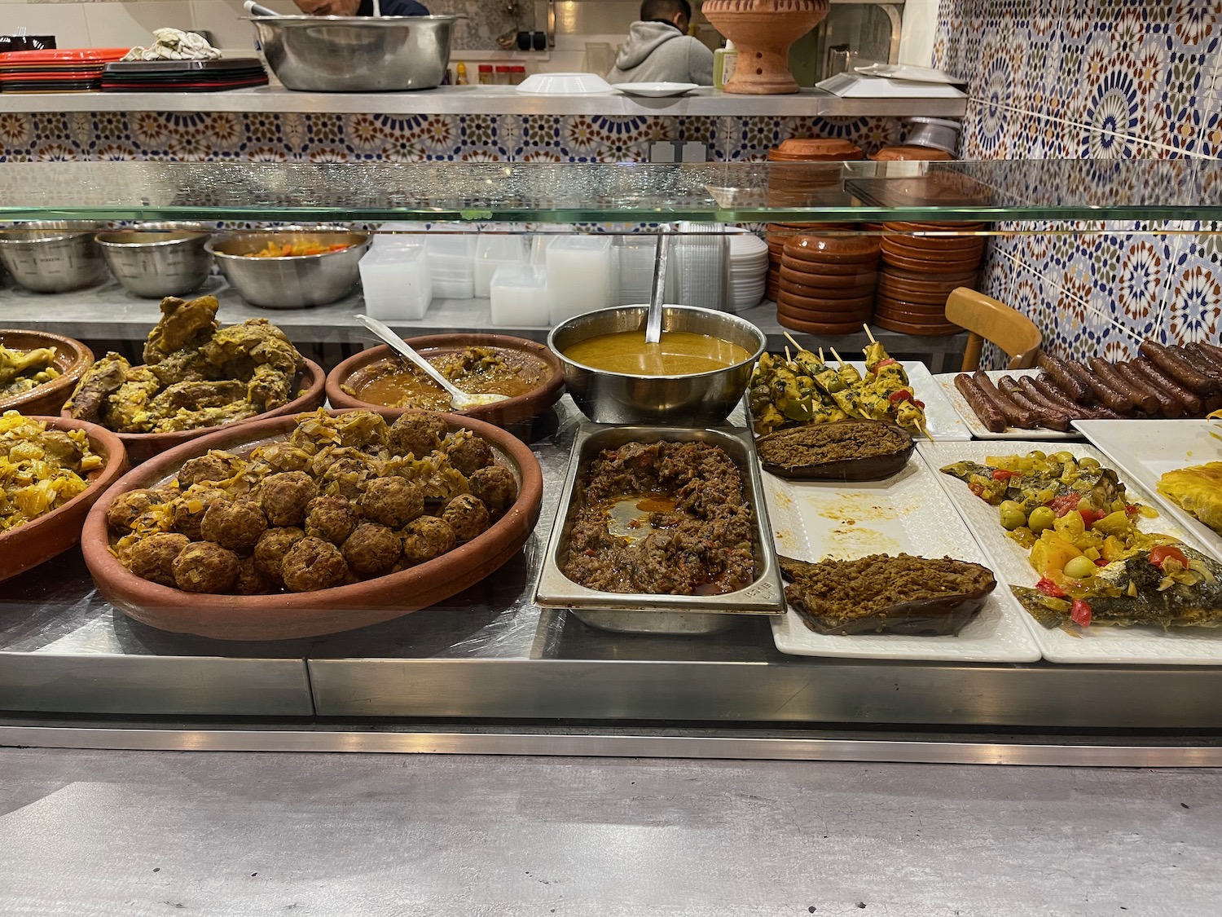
the minced meat dish at (674, 521) real width (metres) = 0.21
object width the metal gastronorm tray (metres) = 0.24
the white rectangular plate at (889, 532) width across (metres) = 0.25
farther from lens, the metal gastronorm tray or the white rectangular plate at (889, 532) = white rectangular plate
the large clay serving bowl at (322, 601) tip-to-tip length (metres) = 0.46
the large clay serving bowl at (322, 601) depth (from camera) (metres) = 1.11
the pile of meatballs tip-to-tip length (metres) = 0.44
